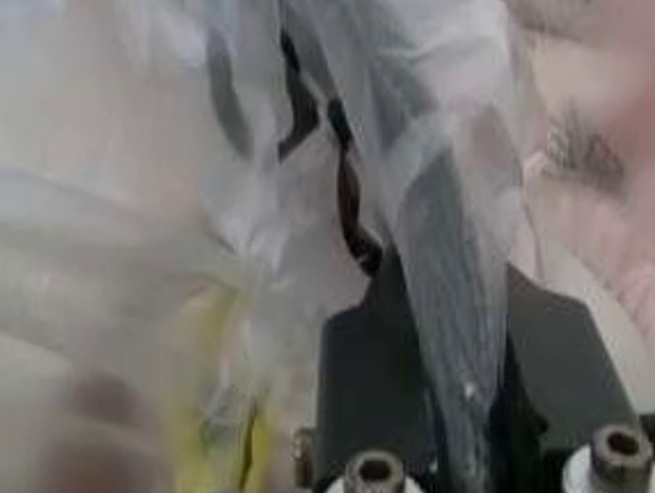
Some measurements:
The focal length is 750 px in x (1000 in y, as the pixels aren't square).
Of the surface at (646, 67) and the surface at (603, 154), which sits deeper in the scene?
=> The surface at (603, 154)
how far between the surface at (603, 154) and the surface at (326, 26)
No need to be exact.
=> ~225 millimetres
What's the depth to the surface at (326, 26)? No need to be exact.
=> ~116 millimetres
